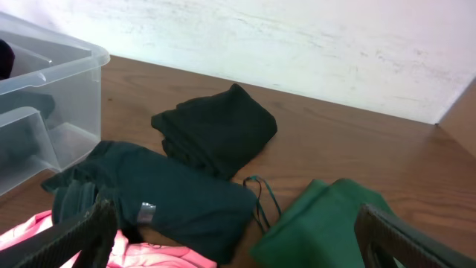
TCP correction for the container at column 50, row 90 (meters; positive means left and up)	0.185, 0.011
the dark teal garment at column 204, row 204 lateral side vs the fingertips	left
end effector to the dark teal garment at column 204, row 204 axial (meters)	0.119
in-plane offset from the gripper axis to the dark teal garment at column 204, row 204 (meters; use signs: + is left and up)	0.033, -0.095
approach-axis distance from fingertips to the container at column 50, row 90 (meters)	0.159
